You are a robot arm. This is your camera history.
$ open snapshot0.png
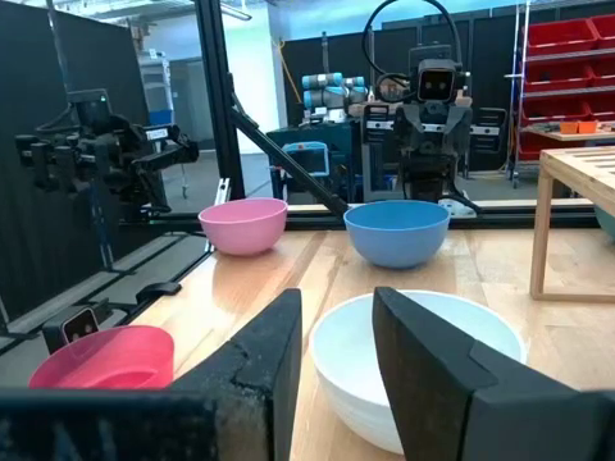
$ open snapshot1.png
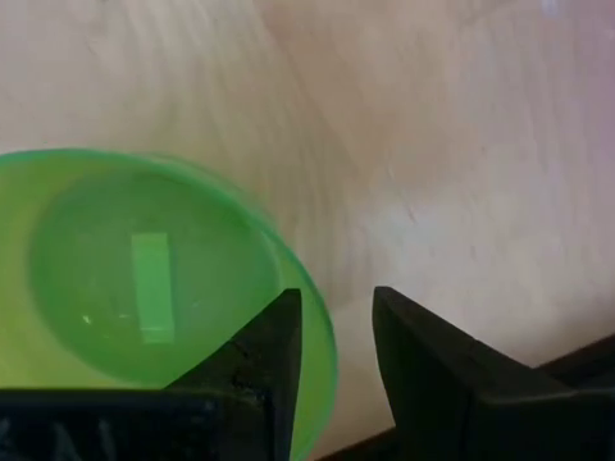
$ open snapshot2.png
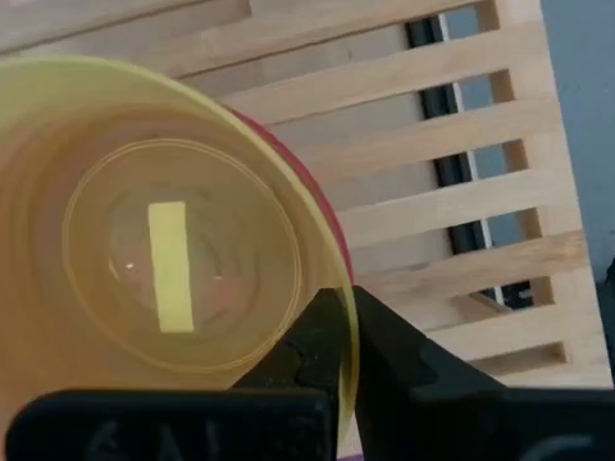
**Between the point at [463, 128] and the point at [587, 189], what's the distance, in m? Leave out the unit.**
1.21

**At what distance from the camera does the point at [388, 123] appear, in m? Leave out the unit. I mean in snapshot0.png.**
0.57

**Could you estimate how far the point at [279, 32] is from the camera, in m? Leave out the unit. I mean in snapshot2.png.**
0.16

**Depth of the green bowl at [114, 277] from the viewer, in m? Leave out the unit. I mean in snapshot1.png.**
0.14

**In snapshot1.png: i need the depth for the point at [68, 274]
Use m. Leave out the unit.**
0.13

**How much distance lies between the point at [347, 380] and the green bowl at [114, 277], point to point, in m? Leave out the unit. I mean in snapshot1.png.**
0.10

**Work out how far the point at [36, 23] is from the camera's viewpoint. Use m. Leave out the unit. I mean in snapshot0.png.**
2.39

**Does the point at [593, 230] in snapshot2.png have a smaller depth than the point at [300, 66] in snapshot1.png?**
No

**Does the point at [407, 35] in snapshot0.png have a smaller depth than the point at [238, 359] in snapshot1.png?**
No

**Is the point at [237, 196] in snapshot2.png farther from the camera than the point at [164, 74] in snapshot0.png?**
No

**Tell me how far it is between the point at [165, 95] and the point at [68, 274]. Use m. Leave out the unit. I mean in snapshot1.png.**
0.07

